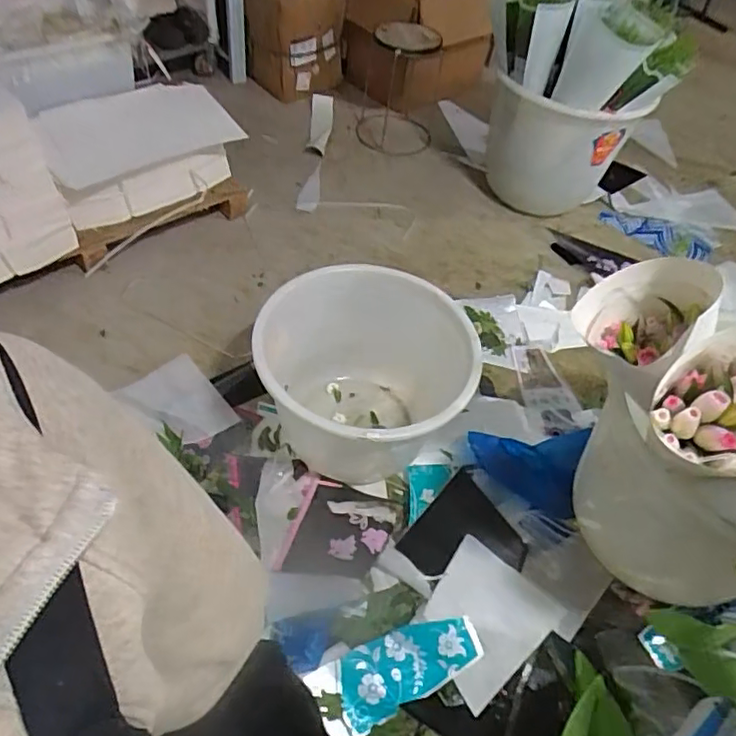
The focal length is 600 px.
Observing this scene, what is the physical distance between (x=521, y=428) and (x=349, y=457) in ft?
1.962

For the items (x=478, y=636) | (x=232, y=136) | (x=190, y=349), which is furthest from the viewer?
(x=232, y=136)

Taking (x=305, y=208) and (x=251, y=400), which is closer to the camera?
(x=251, y=400)

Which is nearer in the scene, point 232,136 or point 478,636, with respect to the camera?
point 478,636

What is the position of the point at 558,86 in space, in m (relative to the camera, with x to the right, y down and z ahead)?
(0.743, -1.098, 2.332)

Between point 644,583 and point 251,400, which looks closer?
point 644,583

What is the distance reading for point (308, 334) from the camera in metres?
1.735

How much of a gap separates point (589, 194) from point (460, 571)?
1929 mm

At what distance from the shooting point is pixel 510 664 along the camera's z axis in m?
1.338

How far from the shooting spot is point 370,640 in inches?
53.63

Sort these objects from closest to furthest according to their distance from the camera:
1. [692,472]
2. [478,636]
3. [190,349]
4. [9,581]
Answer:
[9,581] < [692,472] < [478,636] < [190,349]

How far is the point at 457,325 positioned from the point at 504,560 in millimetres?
631

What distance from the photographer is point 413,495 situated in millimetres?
1605

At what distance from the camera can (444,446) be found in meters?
1.747

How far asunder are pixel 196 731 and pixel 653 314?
1141 millimetres

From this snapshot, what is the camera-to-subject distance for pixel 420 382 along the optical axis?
1.800 metres

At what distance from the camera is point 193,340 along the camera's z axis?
1912 mm

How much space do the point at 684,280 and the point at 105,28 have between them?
6.484 ft

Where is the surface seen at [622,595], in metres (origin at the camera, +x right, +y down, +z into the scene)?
(0.648, 0.580, 1.529)

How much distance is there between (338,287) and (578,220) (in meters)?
1.585

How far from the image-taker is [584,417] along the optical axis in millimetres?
1901

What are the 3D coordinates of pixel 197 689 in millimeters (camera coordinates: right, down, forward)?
(-99, 186, 347)

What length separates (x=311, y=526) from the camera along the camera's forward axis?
1.527 metres
